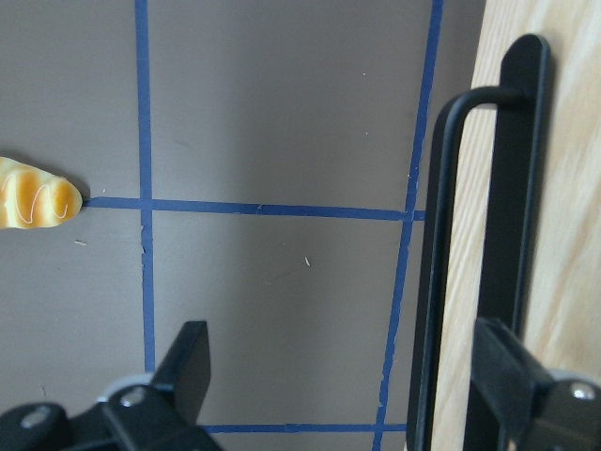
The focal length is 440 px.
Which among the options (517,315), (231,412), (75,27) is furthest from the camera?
(231,412)

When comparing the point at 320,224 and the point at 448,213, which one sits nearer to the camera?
the point at 448,213

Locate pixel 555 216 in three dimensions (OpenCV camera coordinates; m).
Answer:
(0.097, -0.003, 0.172)

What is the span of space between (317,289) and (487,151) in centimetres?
24.5

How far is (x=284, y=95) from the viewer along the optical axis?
1.215ft

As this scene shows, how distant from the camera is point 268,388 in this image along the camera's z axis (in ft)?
1.46

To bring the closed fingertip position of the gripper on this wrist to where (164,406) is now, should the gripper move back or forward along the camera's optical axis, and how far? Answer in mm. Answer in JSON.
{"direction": "back", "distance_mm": 63}

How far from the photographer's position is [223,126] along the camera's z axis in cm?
37.3

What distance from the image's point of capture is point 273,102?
0.37 m

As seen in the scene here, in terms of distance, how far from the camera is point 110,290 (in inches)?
15.87

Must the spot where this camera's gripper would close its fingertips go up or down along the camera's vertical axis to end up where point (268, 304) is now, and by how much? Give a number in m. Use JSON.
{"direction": "down", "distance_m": 0.039}

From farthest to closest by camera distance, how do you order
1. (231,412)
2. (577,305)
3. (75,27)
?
(231,412) → (75,27) → (577,305)

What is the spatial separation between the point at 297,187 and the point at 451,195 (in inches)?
9.21

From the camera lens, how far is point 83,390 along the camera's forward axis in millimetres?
428

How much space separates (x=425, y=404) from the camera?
18.8 cm

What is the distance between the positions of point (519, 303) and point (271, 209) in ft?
0.81

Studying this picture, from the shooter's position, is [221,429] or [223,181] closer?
[223,181]

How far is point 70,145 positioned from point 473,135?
31.8 centimetres

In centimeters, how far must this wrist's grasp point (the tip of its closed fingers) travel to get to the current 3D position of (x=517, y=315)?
8.2

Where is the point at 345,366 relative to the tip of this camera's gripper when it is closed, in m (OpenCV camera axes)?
(0.026, 0.106, 0.286)

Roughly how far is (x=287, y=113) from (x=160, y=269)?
0.18 meters

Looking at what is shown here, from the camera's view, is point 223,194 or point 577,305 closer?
point 577,305

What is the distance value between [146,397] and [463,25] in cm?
37.7

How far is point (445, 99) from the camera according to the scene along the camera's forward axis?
0.38 metres

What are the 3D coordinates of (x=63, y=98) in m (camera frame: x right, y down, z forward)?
(-0.199, -0.102, 0.356)

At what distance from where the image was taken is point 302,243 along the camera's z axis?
0.41 m

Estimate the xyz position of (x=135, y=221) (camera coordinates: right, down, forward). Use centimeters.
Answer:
(-15.2, -0.2, 38.8)
